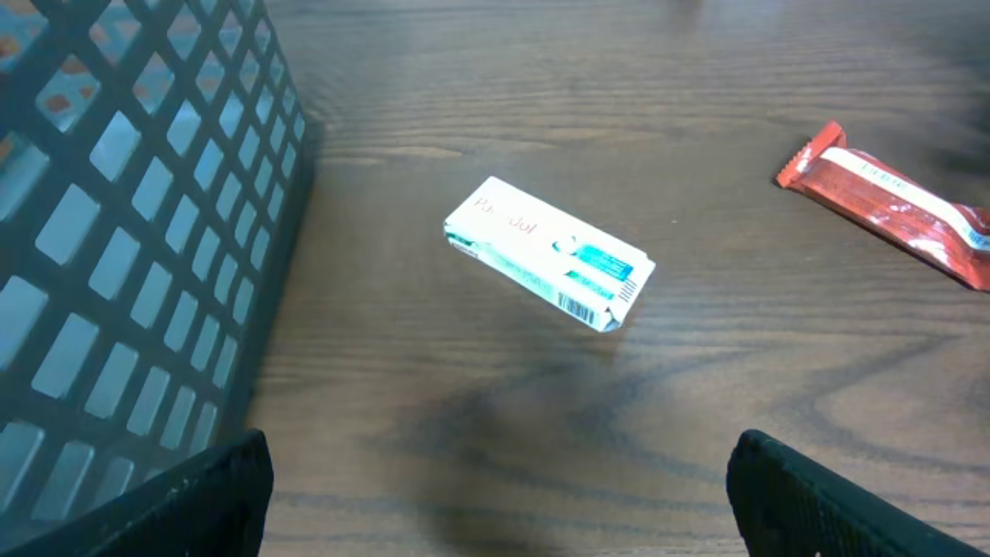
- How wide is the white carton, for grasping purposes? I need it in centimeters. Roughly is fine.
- 5cm or so.
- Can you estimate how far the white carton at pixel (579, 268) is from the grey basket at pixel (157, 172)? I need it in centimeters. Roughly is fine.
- 21cm
